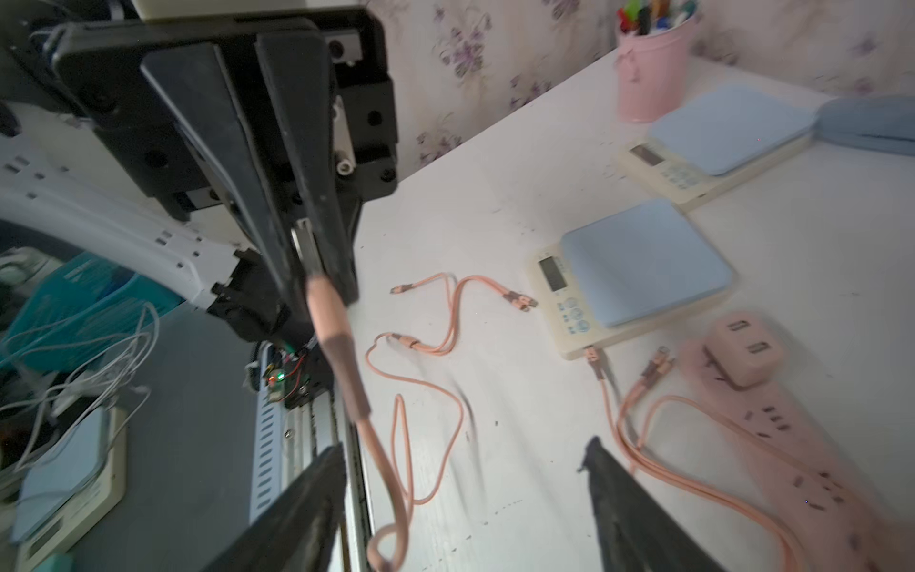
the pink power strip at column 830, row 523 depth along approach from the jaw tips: 0.056 meters
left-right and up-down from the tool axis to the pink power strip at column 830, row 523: right: 0.230 meters; down: 0.126 meters
